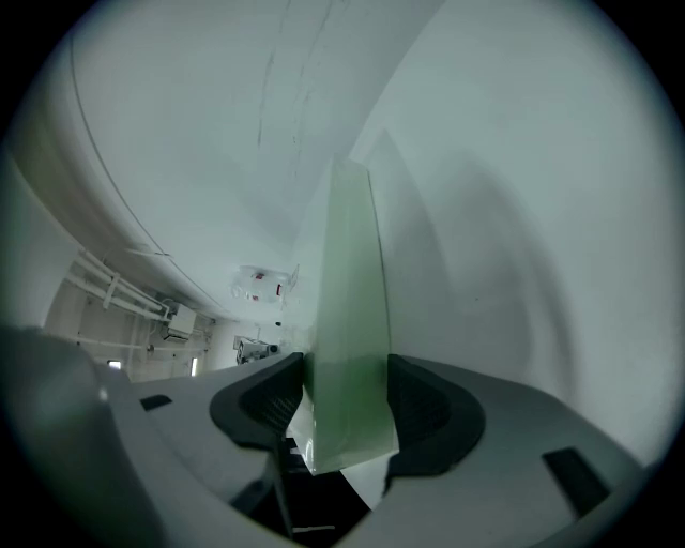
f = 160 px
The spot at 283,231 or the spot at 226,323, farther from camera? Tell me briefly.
The spot at 226,323 lies farther out.
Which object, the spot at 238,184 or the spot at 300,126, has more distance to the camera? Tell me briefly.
I'd go with the spot at 238,184.
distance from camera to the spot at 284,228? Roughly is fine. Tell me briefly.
0.91 m, roughly.
